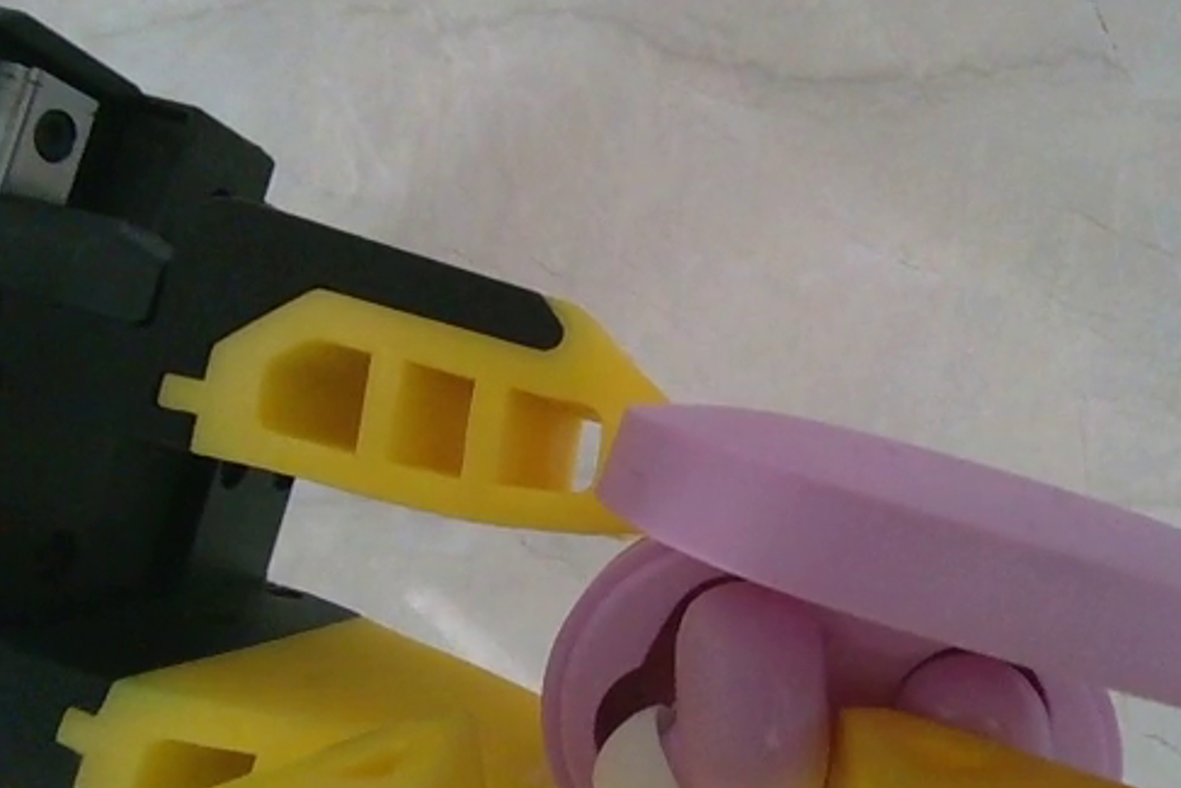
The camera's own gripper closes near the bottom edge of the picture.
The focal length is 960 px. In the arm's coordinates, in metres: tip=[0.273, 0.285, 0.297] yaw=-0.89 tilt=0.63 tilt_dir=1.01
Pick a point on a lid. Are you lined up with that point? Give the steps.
Lid: at (966, 556)
Going straight down, the gripper lands at: (653, 760)
Error right in the image: about 0.028 m
Error up in the image: about 0.020 m
Image right, in the arm's axes = (cos(yaw), sin(yaw)) = (cos(-0.89), sin(-0.89)) = (0.629, -0.777)
Image up, in the arm's axes = (-sin(yaw), cos(yaw)) = (0.777, 0.629)
Move = error right * image right + error up * image up = 0.028 * (0.629, -0.777) + 0.020 * (0.777, 0.629) = (0.033, -0.009) m
New position = tip + move = (0.273, 0.285) + (0.033, -0.009) = (0.306, 0.276) m
Length of the move = sqrt(0.033^2 + (-0.009)^2) = 0.034 m
Lined up (within 0.02 m)? 0.034 >= 0.02, so no
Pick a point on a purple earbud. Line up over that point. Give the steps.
Purple earbud: at (748, 699)
Going straight down, the gripper lands at: (653, 760)
Error right in the image: about 0.011 m
Error up in the image: about 0.007 m
Image right, in the arm's axes = (cos(yaw), sin(yaw)) = (cos(-0.89), sin(-0.89)) = (0.629, -0.777)
Image up, in the arm's axes = (-sin(yaw), cos(yaw)) = (0.777, 0.629)
Move = error right * image right + error up * image up = 0.011 * (0.629, -0.777) + 0.007 * (0.777, 0.629) = (0.012, -0.004) m
New position = tip + move = (0.273, 0.285) + (0.012, -0.004) = (0.285, 0.281) m
Length of the move = sqrt(0.012^2 + (-0.004)^2) = 0.013 m
Lined up before the move (within 0.02 m)? 0.013 < 0.02, so yes
